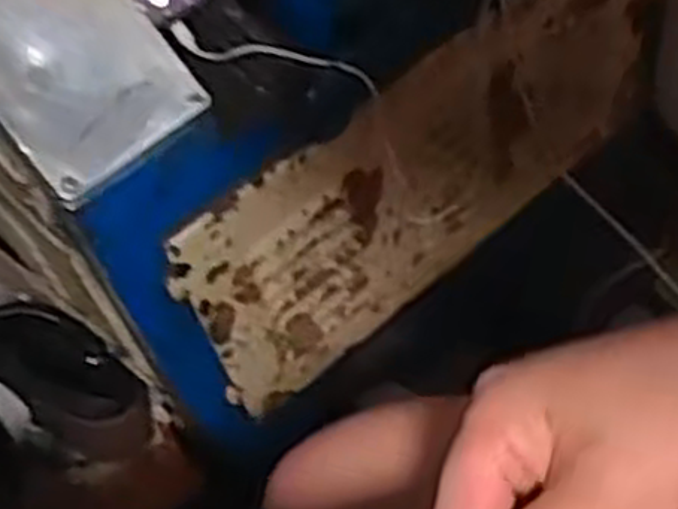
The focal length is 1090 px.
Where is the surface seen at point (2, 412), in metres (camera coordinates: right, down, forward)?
(-0.281, 0.135, 0.957)

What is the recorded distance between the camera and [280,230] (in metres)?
0.926

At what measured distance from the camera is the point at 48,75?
0.792 meters

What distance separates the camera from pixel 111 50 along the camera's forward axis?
31.36 inches

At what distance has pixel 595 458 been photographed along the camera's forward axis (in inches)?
11.73

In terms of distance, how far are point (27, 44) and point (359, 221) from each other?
0.327 metres

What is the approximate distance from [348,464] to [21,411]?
21.02 inches

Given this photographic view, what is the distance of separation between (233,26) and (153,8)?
0.061 metres

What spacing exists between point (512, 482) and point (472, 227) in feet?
2.712

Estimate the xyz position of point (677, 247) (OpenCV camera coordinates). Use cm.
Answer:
(45.5, -1.1, 143.7)

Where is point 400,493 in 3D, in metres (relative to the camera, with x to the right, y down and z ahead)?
(0.028, 0.109, 0.493)

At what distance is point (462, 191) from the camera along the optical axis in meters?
1.082

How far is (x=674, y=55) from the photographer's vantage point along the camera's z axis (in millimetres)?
1311

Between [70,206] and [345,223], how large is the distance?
0.274 meters

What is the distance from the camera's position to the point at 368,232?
3.336ft

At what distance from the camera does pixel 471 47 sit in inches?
38.44

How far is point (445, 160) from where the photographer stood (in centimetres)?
104.6
